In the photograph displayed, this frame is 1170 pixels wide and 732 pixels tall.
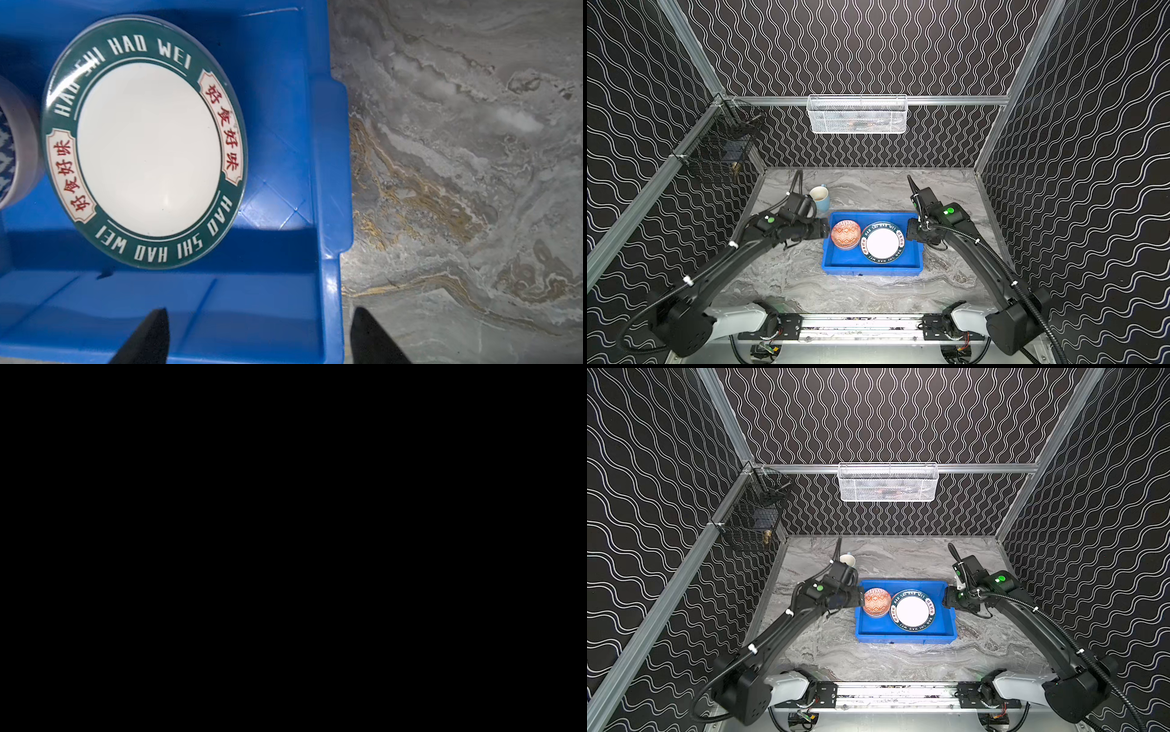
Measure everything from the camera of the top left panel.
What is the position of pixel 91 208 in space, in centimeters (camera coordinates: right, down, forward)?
(-17.4, 2.1, 24.6)

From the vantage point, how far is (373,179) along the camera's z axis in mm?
264

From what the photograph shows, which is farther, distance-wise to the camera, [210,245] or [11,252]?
[11,252]

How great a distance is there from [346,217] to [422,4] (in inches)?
6.72

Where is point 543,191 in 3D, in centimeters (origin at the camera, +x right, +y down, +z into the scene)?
(19.1, 0.5, 25.5)

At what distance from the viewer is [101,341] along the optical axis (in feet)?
0.71

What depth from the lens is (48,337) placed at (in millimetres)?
220

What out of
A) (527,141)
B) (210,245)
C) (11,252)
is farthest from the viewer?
(11,252)

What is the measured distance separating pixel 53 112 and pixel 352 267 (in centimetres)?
28.3

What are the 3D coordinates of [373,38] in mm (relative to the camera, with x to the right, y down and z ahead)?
(64, -107, 238)

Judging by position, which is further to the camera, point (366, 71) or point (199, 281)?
point (199, 281)

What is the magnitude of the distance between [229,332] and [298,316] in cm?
5.1

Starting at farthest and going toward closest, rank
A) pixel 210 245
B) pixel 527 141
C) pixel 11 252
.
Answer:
pixel 11 252 → pixel 527 141 → pixel 210 245

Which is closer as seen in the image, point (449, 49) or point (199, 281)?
point (449, 49)

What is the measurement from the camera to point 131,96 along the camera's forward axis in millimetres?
220

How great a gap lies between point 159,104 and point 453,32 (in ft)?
0.75

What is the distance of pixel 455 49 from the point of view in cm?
23.6

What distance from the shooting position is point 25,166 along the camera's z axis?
219 millimetres

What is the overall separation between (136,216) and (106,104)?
91 mm

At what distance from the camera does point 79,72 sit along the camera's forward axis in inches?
8.38

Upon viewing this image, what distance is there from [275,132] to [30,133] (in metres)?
0.20

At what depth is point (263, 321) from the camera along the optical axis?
22.8 cm

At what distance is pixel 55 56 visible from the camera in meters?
0.25
